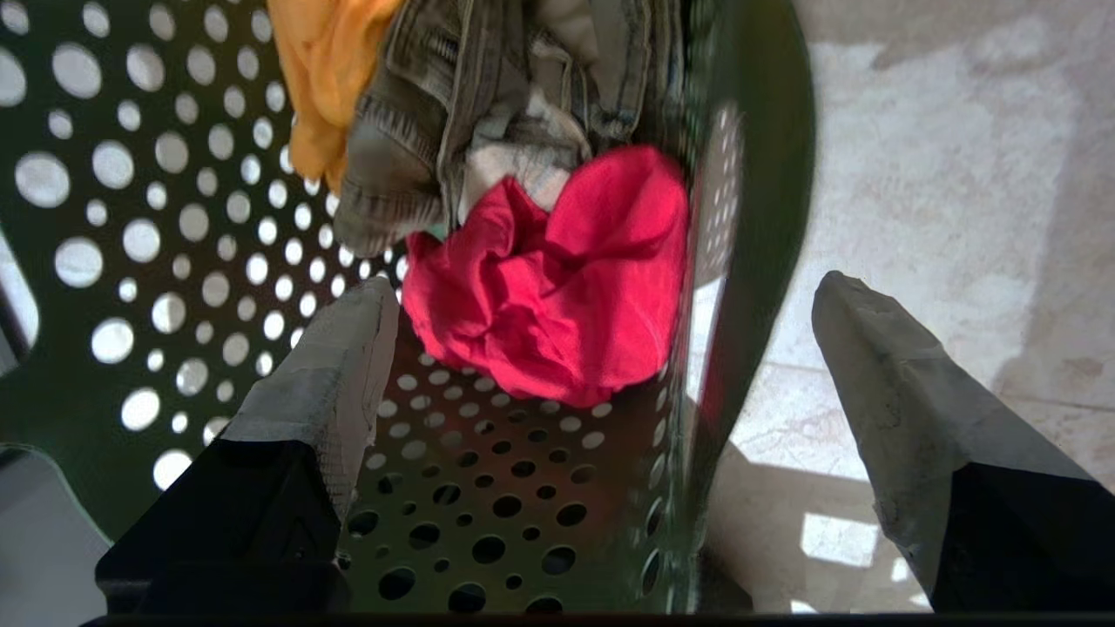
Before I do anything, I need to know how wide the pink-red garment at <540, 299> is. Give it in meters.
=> 0.177 meters.
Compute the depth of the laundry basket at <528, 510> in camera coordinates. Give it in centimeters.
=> 31.9 centimeters.
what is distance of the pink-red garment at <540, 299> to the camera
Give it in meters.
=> 0.353 meters.
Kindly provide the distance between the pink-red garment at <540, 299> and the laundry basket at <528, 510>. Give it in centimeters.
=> 12.6 centimeters.
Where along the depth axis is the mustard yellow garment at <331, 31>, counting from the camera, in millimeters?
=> 310 millimeters.
